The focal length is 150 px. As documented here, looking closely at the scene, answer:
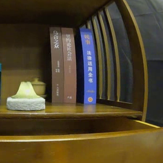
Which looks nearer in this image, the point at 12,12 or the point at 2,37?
the point at 12,12

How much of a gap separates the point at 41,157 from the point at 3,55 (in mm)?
539

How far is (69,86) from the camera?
0.452m

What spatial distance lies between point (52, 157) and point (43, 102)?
0.522 feet

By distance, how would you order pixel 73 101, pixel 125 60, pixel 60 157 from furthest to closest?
pixel 125 60 → pixel 73 101 → pixel 60 157

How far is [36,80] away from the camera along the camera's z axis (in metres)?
0.508

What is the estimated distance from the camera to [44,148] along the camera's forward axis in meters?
0.120

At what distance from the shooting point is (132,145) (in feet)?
0.537

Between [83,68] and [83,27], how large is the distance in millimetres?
290

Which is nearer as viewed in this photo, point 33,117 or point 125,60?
point 33,117

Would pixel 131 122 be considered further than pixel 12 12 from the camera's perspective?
No

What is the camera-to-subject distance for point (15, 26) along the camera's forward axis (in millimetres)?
576

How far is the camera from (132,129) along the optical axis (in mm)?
295

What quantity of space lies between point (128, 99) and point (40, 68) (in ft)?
1.976

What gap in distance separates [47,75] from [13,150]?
0.507 m

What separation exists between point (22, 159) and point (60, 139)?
40mm

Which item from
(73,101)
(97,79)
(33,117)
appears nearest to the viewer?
(33,117)

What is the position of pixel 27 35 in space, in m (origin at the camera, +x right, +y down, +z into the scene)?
(-0.200, -0.226, 0.590)

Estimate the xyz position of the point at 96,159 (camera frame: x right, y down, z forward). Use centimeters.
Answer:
(2.2, 8.8, 14.1)

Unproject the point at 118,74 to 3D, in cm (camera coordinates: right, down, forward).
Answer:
(10.4, -2.7, 42.1)

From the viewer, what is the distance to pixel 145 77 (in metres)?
0.329

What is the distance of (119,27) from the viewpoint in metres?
1.055

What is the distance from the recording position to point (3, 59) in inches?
21.32
